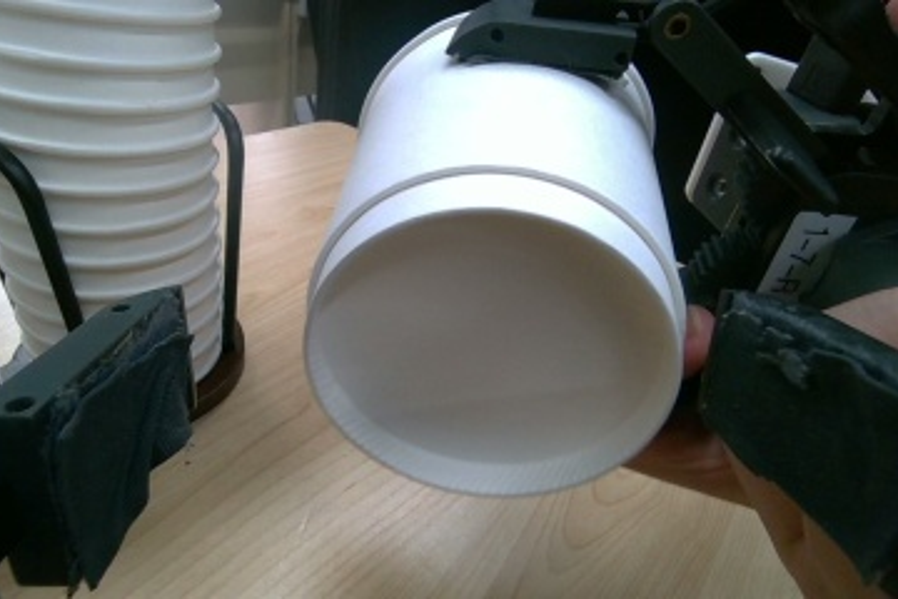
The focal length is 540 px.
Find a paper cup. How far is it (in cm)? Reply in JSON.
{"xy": [495, 305], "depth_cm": 8.7}
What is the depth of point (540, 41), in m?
0.11
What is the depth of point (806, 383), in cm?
7.1
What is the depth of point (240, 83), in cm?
179.1
